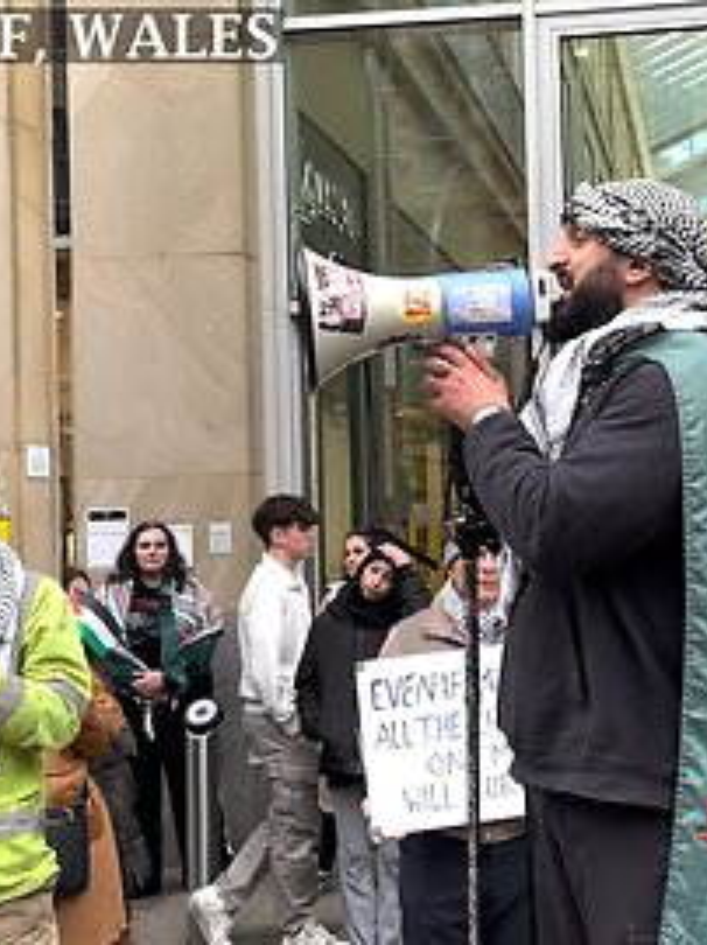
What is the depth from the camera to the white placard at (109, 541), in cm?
847.7
